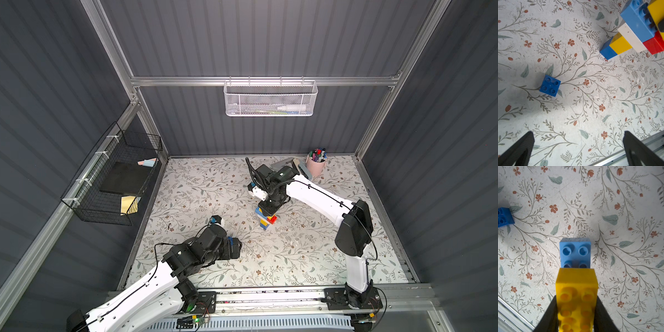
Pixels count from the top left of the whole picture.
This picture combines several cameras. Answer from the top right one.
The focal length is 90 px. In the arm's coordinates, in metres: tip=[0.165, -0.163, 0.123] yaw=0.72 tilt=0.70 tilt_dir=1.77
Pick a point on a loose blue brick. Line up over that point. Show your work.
Loose blue brick: pixel (550, 85)
Going straight down, the gripper lands at: (557, 115)
Offset right in the picture ~ -0.018 m
Offset up in the picture ~ 0.056 m
Picture right, in the arm's axes = (cos(yaw), sin(yaw)) = (cos(0.72), sin(0.72)) = (0.752, 0.659)
Picture up, in the arm's axes = (-sin(yaw), cos(yaw)) = (-0.659, 0.752)
Move = offset right * picture right + offset up * picture up = -0.018 * (0.752, 0.659) + 0.056 * (-0.659, 0.752) = (-0.050, 0.030) m
New position = tip + move = (0.165, -0.163) + (-0.050, 0.030) = (0.115, -0.133) m
Length of the move = sqrt((-0.050)**2 + 0.030**2) = 0.058 m
Lined up before the move (within 0.02 m)? 0.058 >= 0.02, so no
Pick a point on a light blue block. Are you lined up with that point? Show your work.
Light blue block: pixel (636, 33)
Going straight down, the gripper lands at: (557, 115)
Offset right in the picture ~ 0.112 m
Offset up in the picture ~ 0.137 m
Picture right, in the arm's axes = (cos(yaw), sin(yaw)) = (cos(0.72), sin(0.72)) = (0.752, 0.659)
Picture up, in the arm's axes = (-sin(yaw), cos(yaw)) = (-0.659, 0.752)
Move = offset right * picture right + offset up * picture up = 0.112 * (0.752, 0.659) + 0.137 * (-0.659, 0.752) = (-0.006, 0.177) m
New position = tip + move = (0.165, -0.163) + (-0.006, 0.177) = (0.159, 0.014) m
Length of the move = sqrt((-0.006)**2 + 0.177**2) = 0.177 m
Lined up (within 0.02 m)? 0.177 >= 0.02, so no
